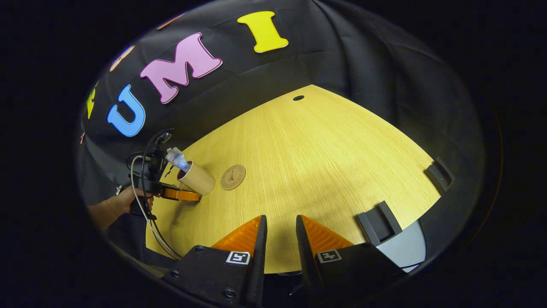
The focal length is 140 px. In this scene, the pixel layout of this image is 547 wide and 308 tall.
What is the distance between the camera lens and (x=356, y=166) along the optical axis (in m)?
0.243

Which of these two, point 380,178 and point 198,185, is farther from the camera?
point 198,185

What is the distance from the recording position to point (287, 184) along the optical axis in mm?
287

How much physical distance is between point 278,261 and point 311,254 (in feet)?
0.527

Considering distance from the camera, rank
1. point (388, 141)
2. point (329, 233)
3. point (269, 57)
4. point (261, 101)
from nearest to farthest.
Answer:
point (329, 233)
point (388, 141)
point (269, 57)
point (261, 101)

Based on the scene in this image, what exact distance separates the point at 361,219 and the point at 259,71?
703 mm

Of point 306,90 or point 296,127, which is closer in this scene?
point 296,127

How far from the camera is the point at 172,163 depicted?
295 mm

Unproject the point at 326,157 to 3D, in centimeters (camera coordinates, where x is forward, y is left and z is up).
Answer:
(29.2, -11.7, 0.1)

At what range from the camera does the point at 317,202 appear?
0.752 feet

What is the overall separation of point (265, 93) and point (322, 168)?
553 millimetres

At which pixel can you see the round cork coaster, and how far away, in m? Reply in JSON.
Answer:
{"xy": [232, 176], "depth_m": 0.377}

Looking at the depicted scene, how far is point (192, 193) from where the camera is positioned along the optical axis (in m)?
0.340

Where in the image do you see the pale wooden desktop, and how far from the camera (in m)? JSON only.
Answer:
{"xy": [325, 146], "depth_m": 0.317}

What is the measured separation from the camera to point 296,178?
0.943 feet

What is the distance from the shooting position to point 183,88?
464 millimetres

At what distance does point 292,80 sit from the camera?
0.600 m

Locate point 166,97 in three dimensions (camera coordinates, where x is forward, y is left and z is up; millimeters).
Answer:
(450, 536, 336)

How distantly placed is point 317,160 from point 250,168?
0.183 meters
